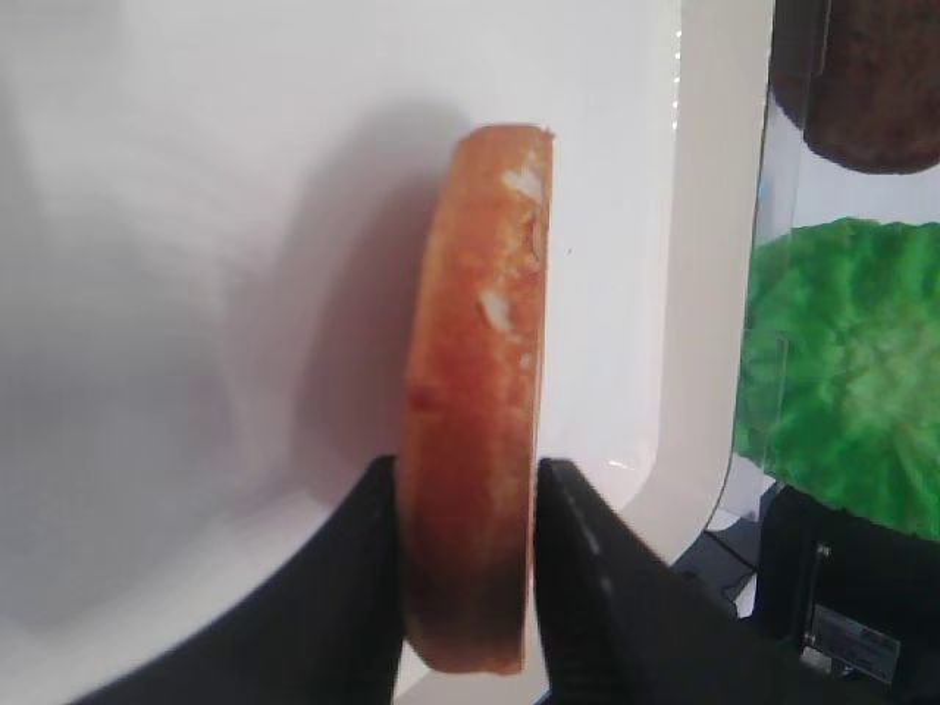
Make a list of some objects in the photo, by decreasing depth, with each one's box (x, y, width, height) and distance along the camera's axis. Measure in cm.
green lettuce: [734, 219, 206, 320]; 27.3 cm
brown round object: [771, 0, 169, 173]; 21.0 cm
white tray: [0, 0, 771, 705]; 12.3 cm
brown round object: [397, 125, 155, 549]; 9.0 cm

